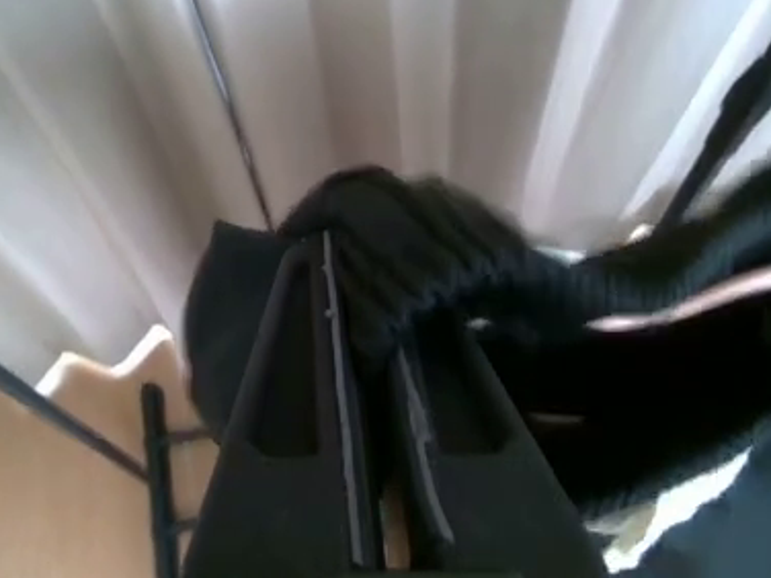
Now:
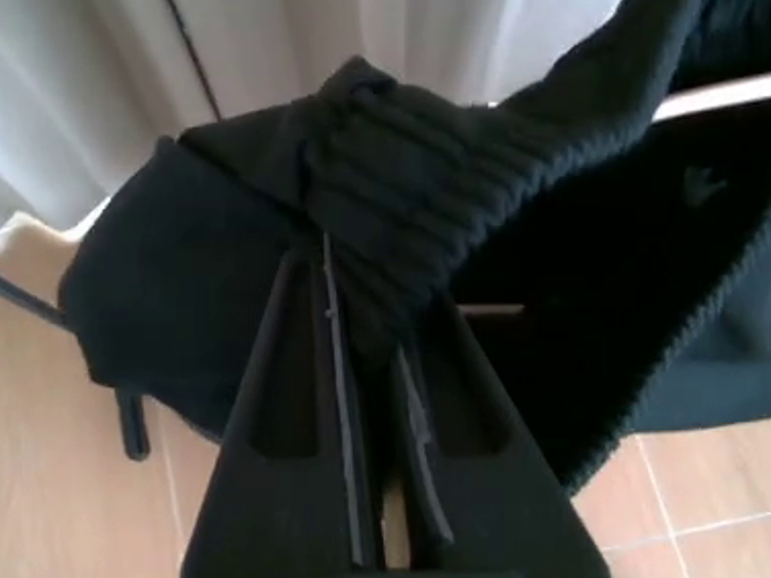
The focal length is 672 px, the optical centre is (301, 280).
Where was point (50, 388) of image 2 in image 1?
[83, 522]
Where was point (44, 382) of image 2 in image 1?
[77, 515]
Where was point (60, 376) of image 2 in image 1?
[97, 504]
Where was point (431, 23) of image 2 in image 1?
[477, 168]
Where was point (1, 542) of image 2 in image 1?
out of view
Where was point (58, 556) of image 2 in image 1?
out of view
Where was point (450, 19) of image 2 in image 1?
[495, 165]
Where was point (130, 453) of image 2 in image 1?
out of view
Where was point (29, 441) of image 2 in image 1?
out of view
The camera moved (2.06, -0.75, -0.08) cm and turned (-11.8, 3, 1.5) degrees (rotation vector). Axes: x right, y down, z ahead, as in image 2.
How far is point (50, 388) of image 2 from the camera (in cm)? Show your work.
Match in image 1: (83, 522)
Lens distortion: small
Corrected for the turn = (83, 522) rotated by (11.8, -3, -1.5) degrees = (60, 383)
Shift in x = 60 - 50 = 10 px
Pixels from centre = 60 - 301 = -241 px
Depth = (focal length × move right - pixels from centre × move ahead) / shift = (672 × 2.06 - (-241) × (-0.08)) / 10 = (1384.32 - 19.28) / 10 = 1365.04 / 10 = 136.5 cm
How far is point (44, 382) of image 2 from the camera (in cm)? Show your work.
Match in image 1: (77, 515)
Lens distortion: small
Corrected for the turn = (77, 515) rotated by (11.8, -3, -1.5) degrees = (54, 377)
Shift in x = 54 - 44 = 10 px
Pixels from centre = 54 - 301 = -247 px
Depth = (focal length × move right - pixels from centre × move ahead) / shift = (672 × 2.06 - (-247) × (-0.08)) / 10 = (1384.32 - 19.76) / 10 = 1364.56 / 10 = 136.5 cm
